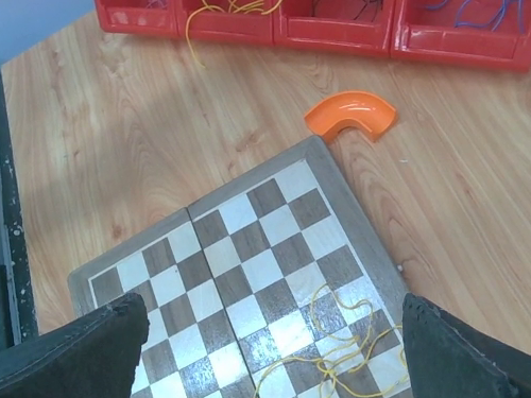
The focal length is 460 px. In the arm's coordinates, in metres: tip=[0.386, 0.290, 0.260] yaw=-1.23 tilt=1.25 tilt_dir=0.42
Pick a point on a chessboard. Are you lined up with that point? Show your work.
Chessboard: pixel (227, 267)
Where the gripper would land, going straight down: (351, 374)
Offset right in the picture ≈ -0.105 m
Offset up in the picture ≈ 0.096 m
Picture right, in the arm's axes = (cos(yaw), sin(yaw)) = (cos(-1.23), sin(-1.23)) = (0.334, -0.942)
Picture up, in the arm's axes = (-sin(yaw), cos(yaw)) = (0.942, 0.334)
Move = offset right × picture right + offset up × picture up = -0.105 × (0.334, -0.942) + 0.096 × (0.942, 0.334) = (0.055, 0.131) m
Goal = tip + move = (0.386, 0.290) + (0.055, 0.131) = (0.441, 0.421) m
Distance to move = √(0.055² + 0.131²) = 0.142 m
Lined up (within 0.02 m)? 0.142 ≥ 0.02, so no
